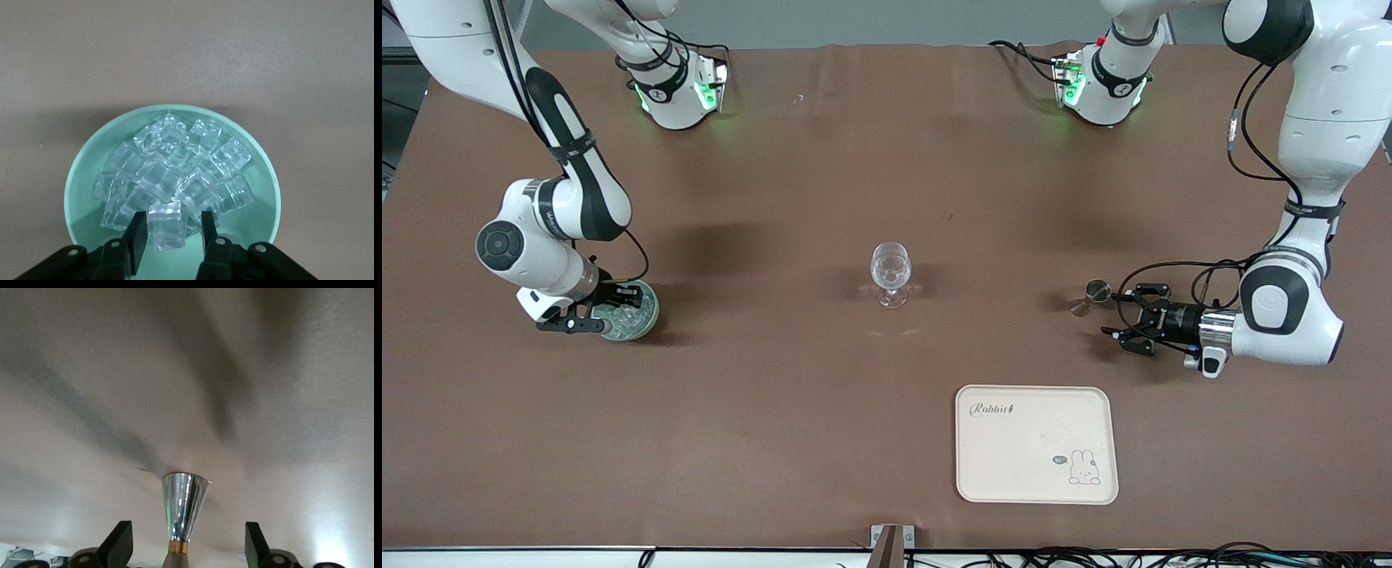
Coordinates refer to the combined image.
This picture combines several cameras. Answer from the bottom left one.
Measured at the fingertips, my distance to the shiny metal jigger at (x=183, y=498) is 4.1 cm.
